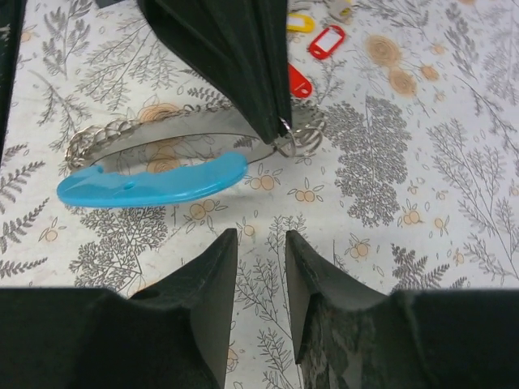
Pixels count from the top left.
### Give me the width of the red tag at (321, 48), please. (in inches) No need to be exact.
Width-wise, the red tag at (321, 48) comes in at 1 in.

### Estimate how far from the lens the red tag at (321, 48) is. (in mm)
The camera is separated from the red tag at (321, 48) by 309 mm.

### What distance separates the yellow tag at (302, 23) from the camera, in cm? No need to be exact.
The yellow tag at (302, 23) has a depth from the camera of 32 cm.

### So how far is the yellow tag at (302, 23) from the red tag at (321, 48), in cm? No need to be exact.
The segment joining the yellow tag at (302, 23) and the red tag at (321, 48) has a length of 3 cm.

